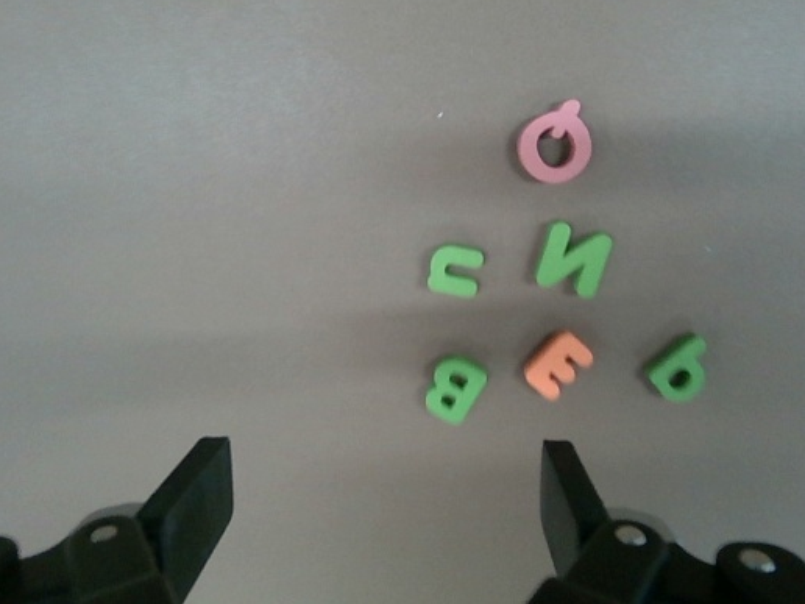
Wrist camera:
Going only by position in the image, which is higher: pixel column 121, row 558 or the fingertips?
The fingertips

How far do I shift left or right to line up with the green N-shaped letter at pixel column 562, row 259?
Right by 0.077 m

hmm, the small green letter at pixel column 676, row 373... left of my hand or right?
Right

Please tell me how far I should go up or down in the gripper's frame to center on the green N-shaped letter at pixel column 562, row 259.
Up by 0.047 m

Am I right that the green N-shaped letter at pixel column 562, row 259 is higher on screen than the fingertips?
Yes

